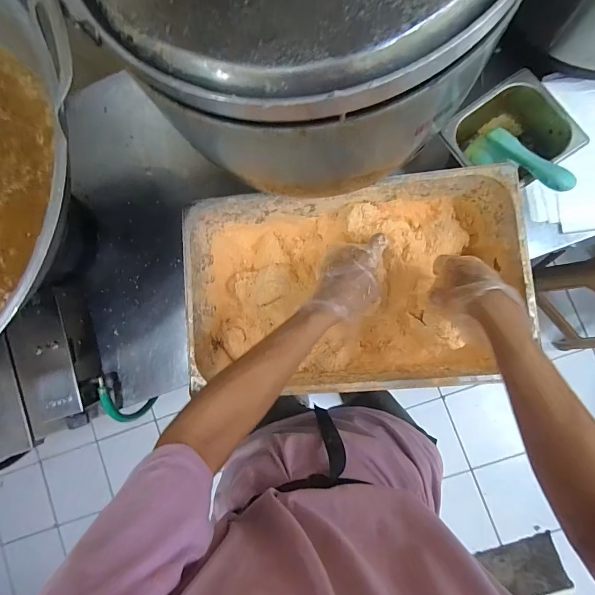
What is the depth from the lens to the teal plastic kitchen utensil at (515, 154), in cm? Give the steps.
Opposite edges: (467, 146), (576, 180)
Actual size parallel to the image plane ≈ 18.5 cm
Size in pixels = √((576 - 467)² + (180 - 146)²) = 114 px
Focal length ≈ 350 px
Distance from the camera = focal length × actual size / size in pixels = 350 × 18.5 / 114 = 56.8 cm
